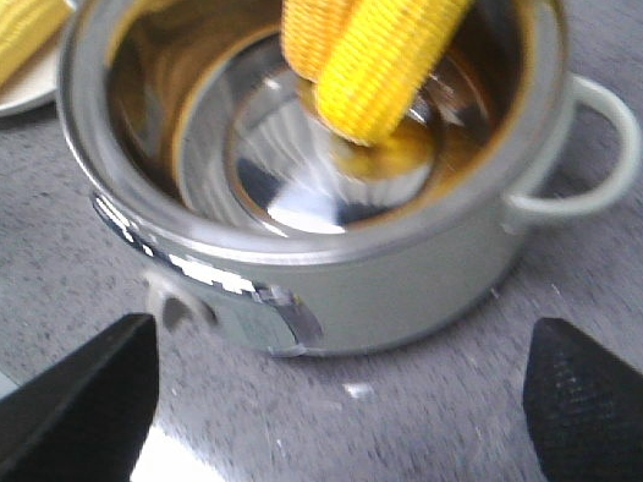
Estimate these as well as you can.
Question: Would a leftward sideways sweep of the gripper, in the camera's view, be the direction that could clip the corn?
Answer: Yes.

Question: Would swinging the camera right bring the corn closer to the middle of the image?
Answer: No.

